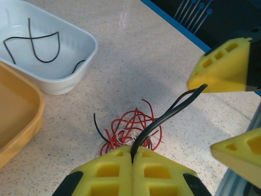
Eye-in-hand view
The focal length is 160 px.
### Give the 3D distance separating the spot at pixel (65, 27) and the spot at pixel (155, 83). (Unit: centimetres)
They're about 25.8 centimetres apart.

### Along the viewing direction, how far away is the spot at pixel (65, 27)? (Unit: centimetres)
Approximately 36.9 centimetres.

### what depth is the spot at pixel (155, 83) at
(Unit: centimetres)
Close to 42.3 centimetres.

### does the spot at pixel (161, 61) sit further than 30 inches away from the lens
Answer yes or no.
No.

